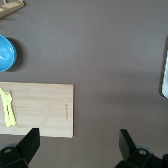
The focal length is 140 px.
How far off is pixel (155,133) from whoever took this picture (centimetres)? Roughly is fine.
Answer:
Looks like 59 centimetres.
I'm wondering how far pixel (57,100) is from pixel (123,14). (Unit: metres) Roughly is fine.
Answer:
Roughly 0.43 metres.
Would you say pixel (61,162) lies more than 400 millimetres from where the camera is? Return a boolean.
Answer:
true
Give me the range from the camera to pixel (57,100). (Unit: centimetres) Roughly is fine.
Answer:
Somewhere near 57 centimetres.
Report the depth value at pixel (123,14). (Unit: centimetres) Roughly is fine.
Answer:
About 51 centimetres from the camera.
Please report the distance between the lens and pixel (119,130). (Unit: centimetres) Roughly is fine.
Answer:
Looks like 60 centimetres.
